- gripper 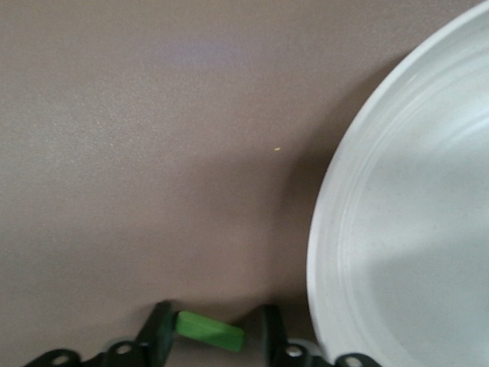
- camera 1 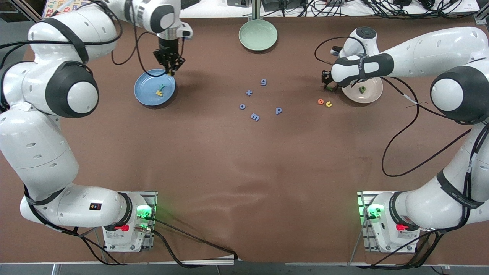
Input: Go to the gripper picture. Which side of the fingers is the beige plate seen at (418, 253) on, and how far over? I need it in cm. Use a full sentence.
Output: Measured sideways from the fingers, the position of the beige plate seen at (418, 253) is 8.6 centimeters to the right.
